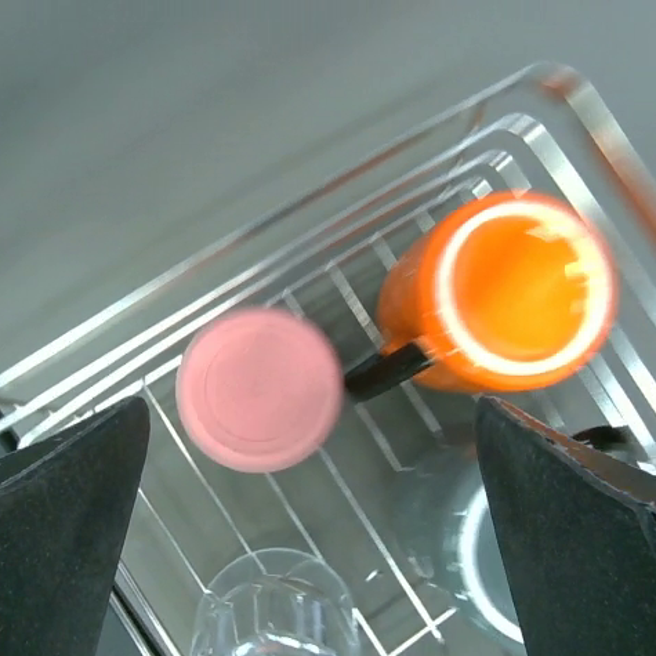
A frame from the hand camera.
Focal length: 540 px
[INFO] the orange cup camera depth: 0.218 metres
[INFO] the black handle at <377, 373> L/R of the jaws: right
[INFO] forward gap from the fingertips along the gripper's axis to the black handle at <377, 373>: 0.060 metres
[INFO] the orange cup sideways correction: right 0.074 metres
